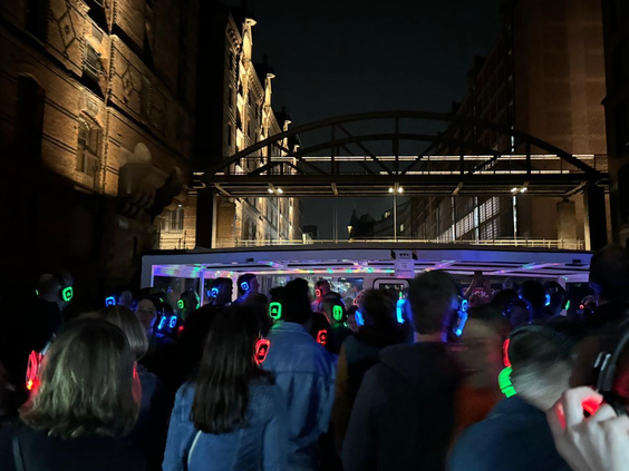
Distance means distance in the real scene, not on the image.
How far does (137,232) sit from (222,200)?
8.72m

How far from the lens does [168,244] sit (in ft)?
96.8

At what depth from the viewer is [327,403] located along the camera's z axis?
4.05 m

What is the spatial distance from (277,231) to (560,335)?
55.5m

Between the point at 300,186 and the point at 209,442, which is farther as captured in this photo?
the point at 300,186

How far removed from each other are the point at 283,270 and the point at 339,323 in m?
11.3

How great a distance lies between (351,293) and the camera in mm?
19207

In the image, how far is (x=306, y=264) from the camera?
1654 cm

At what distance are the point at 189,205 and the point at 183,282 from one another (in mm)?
8056

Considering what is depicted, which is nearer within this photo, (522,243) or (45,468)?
(45,468)

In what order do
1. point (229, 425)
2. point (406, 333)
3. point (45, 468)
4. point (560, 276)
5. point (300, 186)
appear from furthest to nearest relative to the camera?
point (300, 186), point (560, 276), point (406, 333), point (229, 425), point (45, 468)

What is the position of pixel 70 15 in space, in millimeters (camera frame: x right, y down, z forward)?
(-8285, -7538, 18641)

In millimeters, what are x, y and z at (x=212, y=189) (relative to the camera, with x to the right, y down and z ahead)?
(-5217, -2348, 27437)

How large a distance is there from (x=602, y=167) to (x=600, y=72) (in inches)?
286

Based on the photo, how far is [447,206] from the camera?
70.0 meters

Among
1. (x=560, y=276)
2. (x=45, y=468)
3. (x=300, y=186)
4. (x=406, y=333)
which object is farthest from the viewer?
(x=300, y=186)

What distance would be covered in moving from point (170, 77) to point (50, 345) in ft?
88.7

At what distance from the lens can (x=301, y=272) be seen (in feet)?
61.2

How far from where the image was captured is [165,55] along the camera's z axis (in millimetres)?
26608

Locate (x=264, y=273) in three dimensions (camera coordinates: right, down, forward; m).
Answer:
(-1.76, 1.36, 18.89)

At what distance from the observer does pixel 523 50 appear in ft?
127

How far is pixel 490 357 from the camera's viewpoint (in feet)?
8.56

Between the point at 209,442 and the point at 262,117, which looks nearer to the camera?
the point at 209,442
